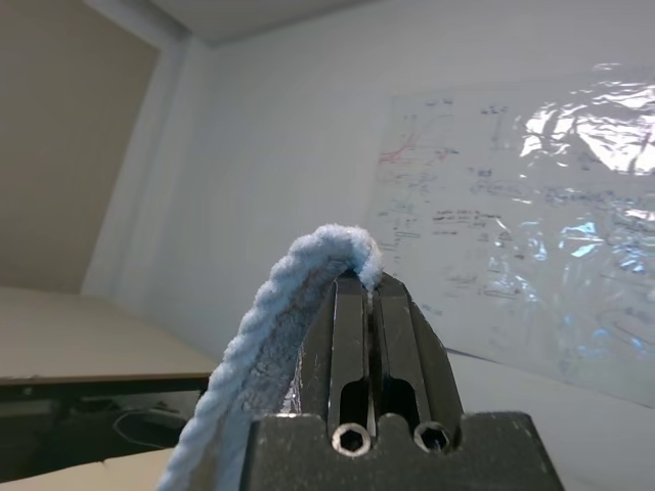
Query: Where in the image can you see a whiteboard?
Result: x=512, y=226
